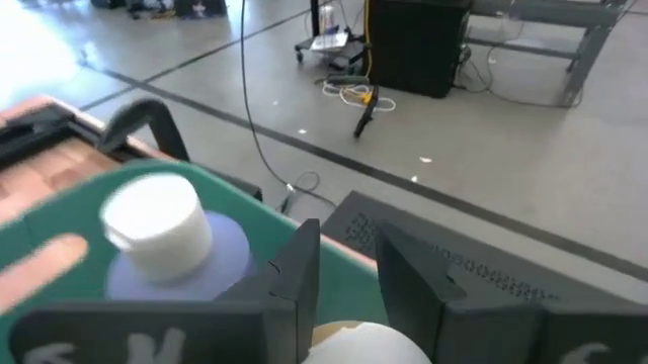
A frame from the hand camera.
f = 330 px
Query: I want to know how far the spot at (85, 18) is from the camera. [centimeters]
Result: 401.6
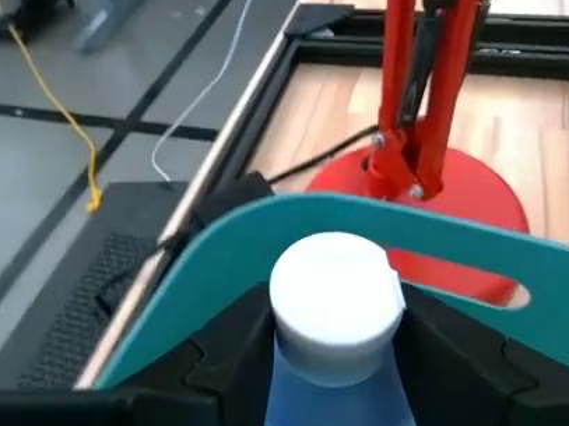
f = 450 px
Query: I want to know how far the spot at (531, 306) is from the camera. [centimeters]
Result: 16.7
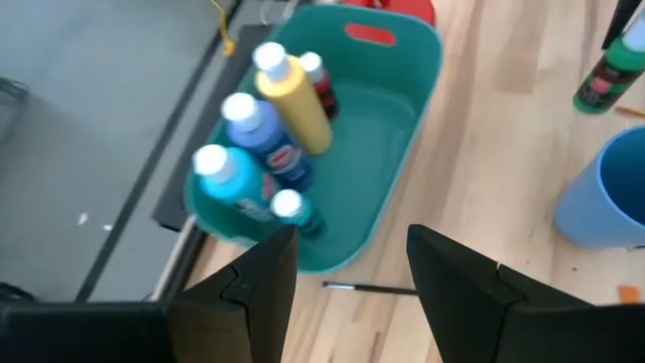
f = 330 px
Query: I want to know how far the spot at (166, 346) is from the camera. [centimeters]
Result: 3.6
